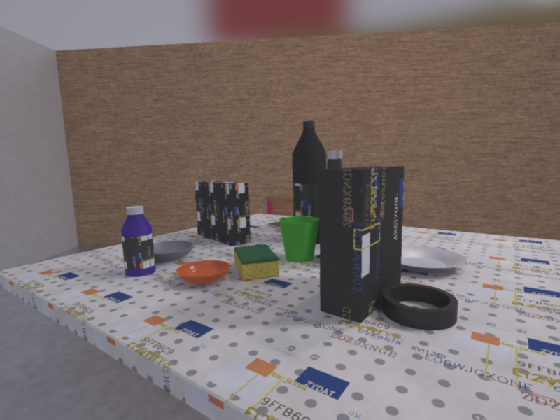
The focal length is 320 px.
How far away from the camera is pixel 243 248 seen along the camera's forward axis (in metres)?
0.662

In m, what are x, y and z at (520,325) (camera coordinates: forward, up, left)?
(0.405, -0.144, -0.301)

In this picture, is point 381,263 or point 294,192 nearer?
point 381,263

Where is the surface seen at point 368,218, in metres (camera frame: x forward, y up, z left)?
(0.413, -0.010, -0.113)

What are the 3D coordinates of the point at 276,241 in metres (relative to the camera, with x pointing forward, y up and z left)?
(0.863, -0.085, 0.010)

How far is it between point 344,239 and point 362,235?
0.026m

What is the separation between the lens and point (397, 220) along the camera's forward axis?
0.503m

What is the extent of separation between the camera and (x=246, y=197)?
83.8 cm

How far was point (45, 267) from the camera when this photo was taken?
0.692 m

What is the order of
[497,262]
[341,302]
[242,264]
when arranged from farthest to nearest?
[497,262], [242,264], [341,302]

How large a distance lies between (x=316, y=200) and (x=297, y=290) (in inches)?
12.76

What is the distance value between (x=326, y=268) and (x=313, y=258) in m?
0.259

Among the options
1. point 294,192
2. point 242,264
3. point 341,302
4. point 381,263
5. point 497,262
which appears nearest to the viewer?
point 341,302

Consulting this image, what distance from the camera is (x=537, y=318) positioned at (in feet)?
1.382

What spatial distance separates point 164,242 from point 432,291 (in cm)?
58.9

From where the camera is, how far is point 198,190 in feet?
3.081

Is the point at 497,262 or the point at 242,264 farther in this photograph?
the point at 497,262

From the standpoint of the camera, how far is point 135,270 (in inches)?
24.10

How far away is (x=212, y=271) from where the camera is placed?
2.021ft

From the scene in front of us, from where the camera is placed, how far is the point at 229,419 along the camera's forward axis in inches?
11.28

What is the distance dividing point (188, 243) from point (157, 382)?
0.441 m

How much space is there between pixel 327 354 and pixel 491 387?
15.3cm

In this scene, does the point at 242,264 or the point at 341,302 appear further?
the point at 242,264
